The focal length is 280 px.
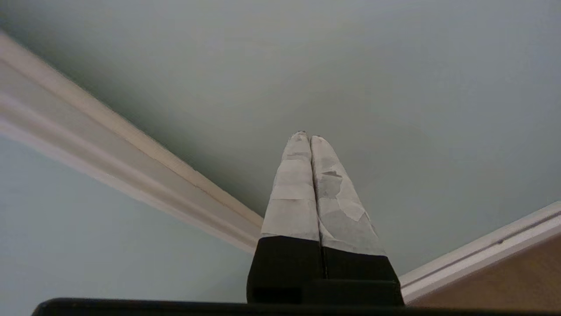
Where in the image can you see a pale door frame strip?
[109,163]

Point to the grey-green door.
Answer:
[394, 87]

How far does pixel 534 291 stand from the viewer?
68.9 centimetres

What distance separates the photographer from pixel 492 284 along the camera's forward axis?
0.705 m

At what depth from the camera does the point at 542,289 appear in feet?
2.245

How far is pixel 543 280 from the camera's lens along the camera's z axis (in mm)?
676
